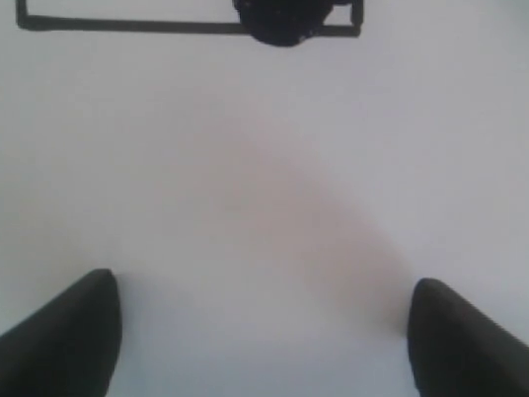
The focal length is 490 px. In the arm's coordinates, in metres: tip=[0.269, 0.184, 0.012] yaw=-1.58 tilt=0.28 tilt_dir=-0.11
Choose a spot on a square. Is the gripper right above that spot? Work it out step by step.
Square: at (154, 25)
Spot straight below the gripper: (268, 332)
Gap right in the image ≈ -0.030 m
Gap up in the image ≈ 0.076 m
Image right, in the arm's axes = (cos(yaw), sin(yaw)) = (cos(-1.58), sin(-1.58)) = (-0.009, -1.000)
Image up, in the arm's axes = (-sin(yaw), cos(yaw)) = (1.000, -0.009)
Move = gap right × image right + gap up × image up = -0.030 × (-0.009, -1.000) + 0.076 × (1.000, -0.009) = (0.076, 0.029) m
New position = tip + move = (0.269, 0.184) + (0.076, 0.029) = (0.345, 0.213) m
Distance to move = √(0.076² + 0.029²) = 0.081 m
Lined up (within 0.02 m)? 0.081 ≥ 0.02, so no
